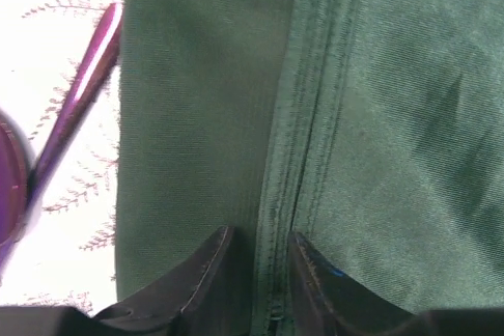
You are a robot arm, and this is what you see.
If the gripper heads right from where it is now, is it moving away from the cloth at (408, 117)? no
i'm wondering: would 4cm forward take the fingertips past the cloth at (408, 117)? yes
